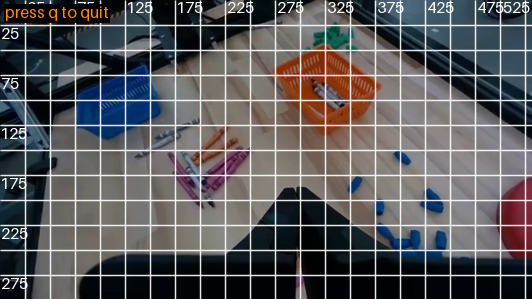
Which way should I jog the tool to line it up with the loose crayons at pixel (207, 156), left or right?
I'm going with left.
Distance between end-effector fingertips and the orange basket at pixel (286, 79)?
That's about 41.5 cm.
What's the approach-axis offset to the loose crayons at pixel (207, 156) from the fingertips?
The loose crayons at pixel (207, 156) is 33.0 cm ahead.
